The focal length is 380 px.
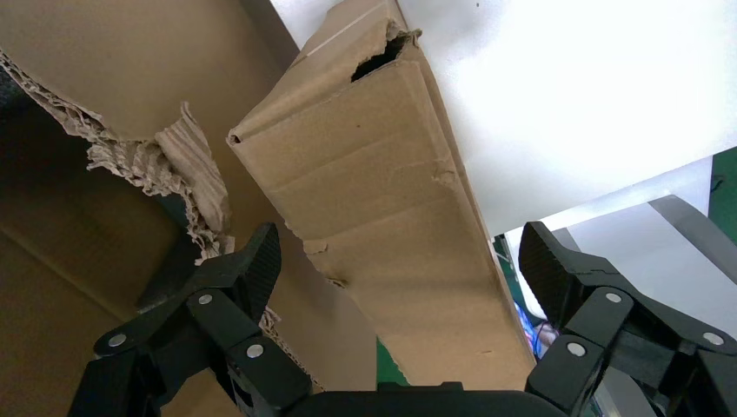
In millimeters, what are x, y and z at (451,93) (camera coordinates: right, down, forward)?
(77, -113, 355)

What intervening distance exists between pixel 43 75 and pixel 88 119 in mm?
18

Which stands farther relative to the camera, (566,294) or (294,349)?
(294,349)

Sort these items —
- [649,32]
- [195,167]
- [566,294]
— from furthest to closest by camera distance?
[649,32] > [195,167] > [566,294]

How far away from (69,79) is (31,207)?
298mm

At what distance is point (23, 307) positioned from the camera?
1.072 feet

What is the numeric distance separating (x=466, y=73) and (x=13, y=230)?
1.407 ft

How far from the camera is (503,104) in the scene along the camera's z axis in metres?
0.36

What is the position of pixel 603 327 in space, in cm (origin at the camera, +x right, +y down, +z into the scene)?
(5.7, 2.8, 9.2)

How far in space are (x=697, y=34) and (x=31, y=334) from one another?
63.2cm

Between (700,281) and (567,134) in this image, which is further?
(700,281)

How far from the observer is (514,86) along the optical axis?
350 millimetres

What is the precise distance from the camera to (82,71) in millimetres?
145

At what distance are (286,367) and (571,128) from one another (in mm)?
389

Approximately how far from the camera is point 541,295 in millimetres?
136

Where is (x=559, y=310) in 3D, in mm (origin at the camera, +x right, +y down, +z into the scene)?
(62, 32, 123)

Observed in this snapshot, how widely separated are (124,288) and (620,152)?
21.88 inches

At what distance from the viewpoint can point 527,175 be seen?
0.42 m

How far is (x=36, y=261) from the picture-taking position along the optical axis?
34.4 cm

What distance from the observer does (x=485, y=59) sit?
1.095 feet

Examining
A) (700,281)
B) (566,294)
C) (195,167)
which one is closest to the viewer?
(566,294)

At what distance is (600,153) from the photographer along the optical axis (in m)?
0.40

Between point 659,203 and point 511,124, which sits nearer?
point 511,124
